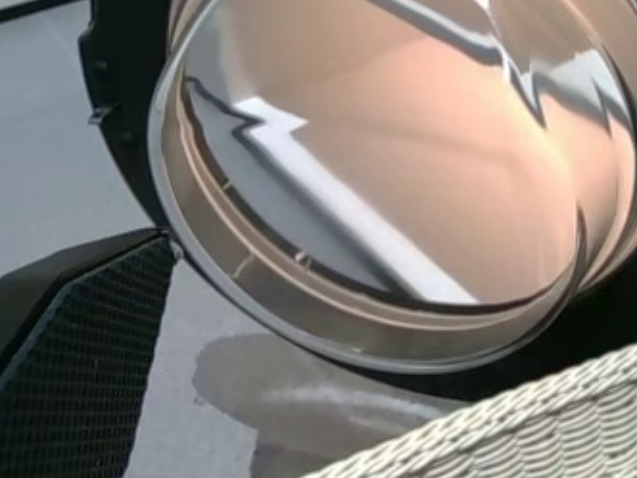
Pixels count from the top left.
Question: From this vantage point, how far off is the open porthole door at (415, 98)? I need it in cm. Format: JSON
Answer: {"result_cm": 37}

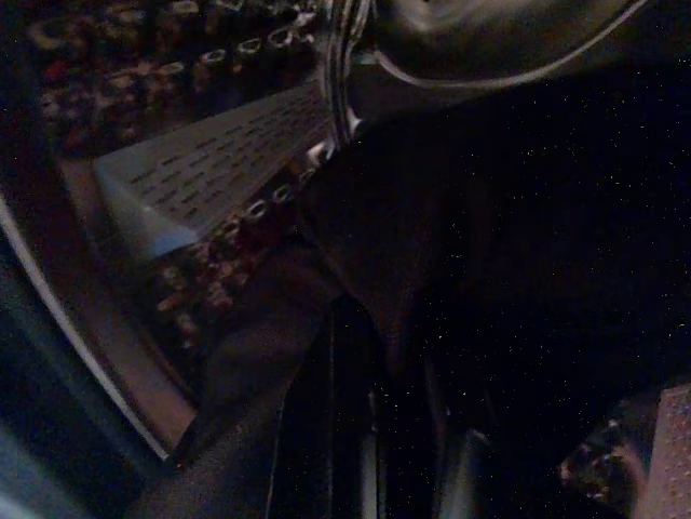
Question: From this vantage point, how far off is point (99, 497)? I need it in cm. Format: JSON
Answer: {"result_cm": 18}

